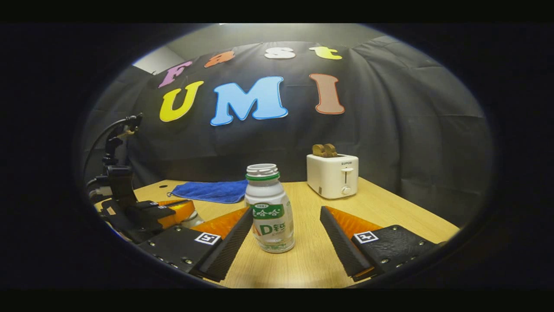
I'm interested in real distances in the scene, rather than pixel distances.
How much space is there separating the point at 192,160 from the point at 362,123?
917 millimetres

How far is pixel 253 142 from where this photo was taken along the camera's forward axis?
566mm

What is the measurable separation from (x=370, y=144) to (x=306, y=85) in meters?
0.460

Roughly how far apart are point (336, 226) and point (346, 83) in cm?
74.4

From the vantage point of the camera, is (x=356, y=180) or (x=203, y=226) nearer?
(x=203, y=226)

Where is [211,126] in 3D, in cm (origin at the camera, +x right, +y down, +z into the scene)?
(-32.0, -22.2, 55.2)

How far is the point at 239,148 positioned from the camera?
576mm

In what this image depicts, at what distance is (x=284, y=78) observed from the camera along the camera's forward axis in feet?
1.591

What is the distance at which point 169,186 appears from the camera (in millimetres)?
546

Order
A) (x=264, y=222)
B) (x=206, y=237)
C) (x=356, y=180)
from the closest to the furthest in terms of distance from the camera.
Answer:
(x=206, y=237)
(x=264, y=222)
(x=356, y=180)

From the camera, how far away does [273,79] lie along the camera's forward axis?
48.7cm

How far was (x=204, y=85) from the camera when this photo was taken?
504 mm

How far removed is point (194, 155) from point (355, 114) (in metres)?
0.859

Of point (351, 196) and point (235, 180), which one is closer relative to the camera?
point (351, 196)

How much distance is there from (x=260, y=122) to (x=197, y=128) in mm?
342

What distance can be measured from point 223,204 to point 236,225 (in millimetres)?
316

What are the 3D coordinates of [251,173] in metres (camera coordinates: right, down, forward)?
(-0.031, 0.010, 0.156)

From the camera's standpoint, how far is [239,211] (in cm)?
13.2

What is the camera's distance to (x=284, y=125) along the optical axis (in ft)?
1.779

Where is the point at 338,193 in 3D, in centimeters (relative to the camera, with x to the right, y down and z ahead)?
(18.7, 9.4, 36.1)

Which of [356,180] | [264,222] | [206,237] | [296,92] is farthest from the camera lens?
[296,92]

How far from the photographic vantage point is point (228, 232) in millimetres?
87

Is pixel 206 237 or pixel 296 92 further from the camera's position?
pixel 296 92
